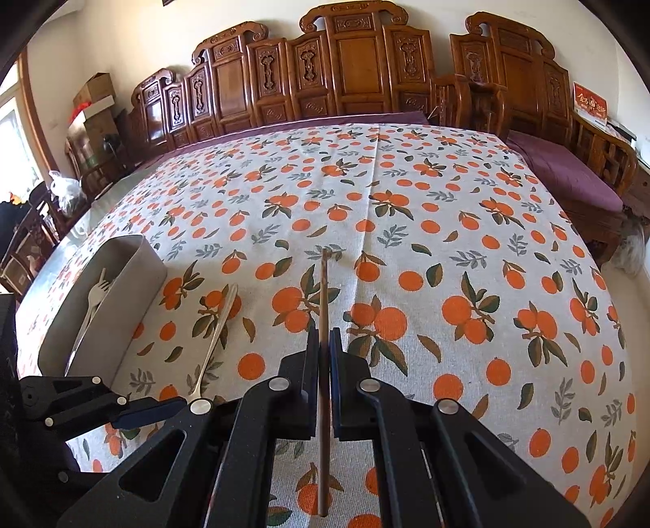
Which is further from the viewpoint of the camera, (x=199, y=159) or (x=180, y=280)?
(x=199, y=159)

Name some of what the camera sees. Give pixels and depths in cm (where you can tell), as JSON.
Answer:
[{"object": "grey utensil box", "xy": [134, 284], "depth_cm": 20.4}, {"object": "white plastic fork", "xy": [96, 301]}, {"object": "brown wooden chopstick", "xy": [324, 293]}, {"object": "purple-cushioned bench", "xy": [569, 175]}]

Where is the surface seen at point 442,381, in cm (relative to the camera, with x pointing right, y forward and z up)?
(7.7, 14.0, -7.0)

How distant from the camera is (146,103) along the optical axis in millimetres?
1146

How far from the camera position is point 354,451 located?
0.121 m

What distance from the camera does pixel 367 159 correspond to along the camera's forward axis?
36.7cm

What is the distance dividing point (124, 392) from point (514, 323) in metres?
0.343

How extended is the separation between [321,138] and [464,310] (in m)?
0.448

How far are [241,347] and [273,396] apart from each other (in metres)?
0.120

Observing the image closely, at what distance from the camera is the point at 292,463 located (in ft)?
0.393

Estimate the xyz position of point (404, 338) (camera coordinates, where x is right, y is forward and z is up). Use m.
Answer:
(0.057, 0.166, -0.045)

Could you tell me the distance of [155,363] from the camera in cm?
17.8

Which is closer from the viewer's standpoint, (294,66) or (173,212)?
(173,212)

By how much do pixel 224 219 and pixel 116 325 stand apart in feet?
0.637

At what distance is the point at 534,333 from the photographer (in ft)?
0.466

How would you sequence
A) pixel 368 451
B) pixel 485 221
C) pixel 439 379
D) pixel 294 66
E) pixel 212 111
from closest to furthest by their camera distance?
pixel 368 451 < pixel 439 379 < pixel 485 221 < pixel 294 66 < pixel 212 111

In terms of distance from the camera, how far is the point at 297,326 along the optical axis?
18.7 centimetres

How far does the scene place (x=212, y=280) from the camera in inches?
9.29
